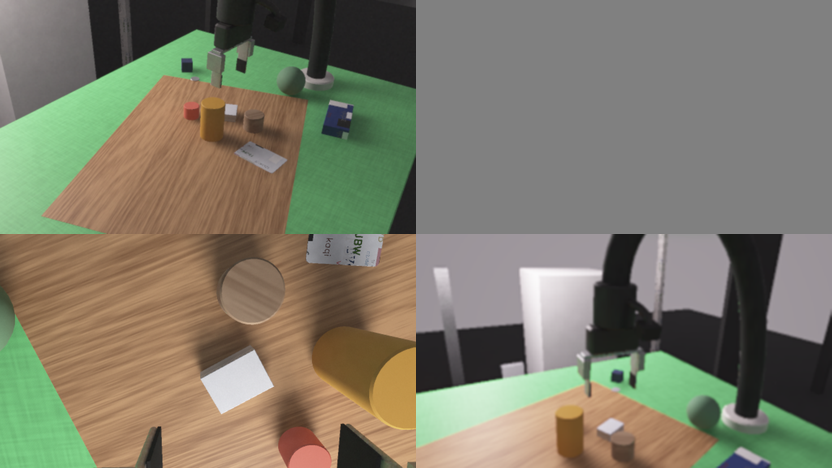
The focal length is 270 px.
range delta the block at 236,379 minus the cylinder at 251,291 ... 3 cm.
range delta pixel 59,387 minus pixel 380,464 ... 11 cm.
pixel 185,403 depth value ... 22 cm.
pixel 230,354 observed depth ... 21 cm.
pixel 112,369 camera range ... 21 cm.
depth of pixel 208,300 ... 20 cm.
